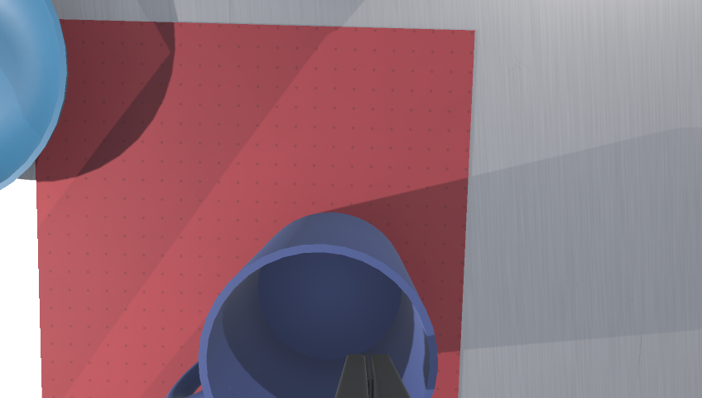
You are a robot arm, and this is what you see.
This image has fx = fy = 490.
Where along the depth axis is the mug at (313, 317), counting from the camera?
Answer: 280 millimetres
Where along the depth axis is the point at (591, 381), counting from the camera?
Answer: 289 millimetres
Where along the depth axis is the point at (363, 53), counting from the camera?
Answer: 272 millimetres
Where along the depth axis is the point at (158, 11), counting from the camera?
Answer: 271 millimetres
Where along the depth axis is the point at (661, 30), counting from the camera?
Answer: 272 millimetres
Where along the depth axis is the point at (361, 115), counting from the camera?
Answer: 275 millimetres
